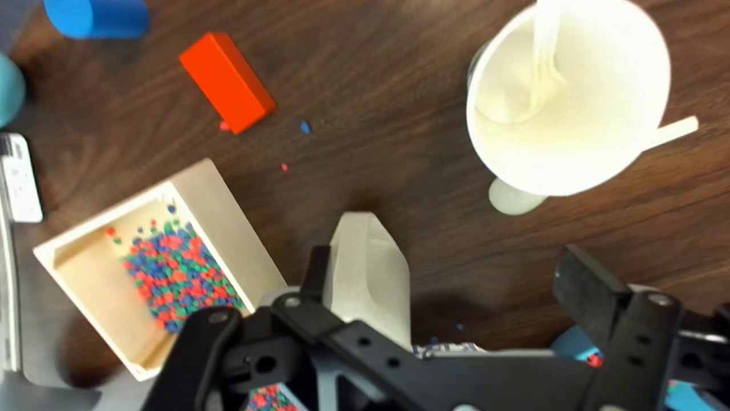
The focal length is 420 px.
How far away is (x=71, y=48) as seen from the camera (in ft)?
1.040

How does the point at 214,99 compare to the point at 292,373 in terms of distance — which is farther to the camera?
the point at 214,99

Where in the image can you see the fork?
(546, 49)

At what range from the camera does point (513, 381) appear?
8.8 cm

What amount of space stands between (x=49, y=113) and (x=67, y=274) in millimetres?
132

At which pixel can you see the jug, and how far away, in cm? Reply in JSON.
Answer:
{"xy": [370, 269], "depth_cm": 27.9}

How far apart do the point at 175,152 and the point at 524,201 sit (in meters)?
0.287

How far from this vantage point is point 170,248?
0.358 meters

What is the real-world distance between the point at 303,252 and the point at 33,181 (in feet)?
0.756

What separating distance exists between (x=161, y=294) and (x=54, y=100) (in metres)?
0.181

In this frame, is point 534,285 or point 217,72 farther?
point 534,285

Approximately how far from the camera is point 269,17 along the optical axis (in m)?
0.302

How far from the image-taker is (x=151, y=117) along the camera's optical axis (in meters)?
0.336

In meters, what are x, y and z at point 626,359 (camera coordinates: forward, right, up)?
(0.086, 0.053, -0.031)

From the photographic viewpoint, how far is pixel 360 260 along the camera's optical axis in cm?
27.8

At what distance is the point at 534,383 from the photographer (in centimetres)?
8.8

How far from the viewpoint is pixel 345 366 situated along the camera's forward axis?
0.286 feet

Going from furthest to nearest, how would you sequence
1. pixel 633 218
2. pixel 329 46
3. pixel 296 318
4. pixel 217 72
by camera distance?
pixel 633 218, pixel 329 46, pixel 217 72, pixel 296 318

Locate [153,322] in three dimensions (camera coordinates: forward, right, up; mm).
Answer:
(385, -197, -105)
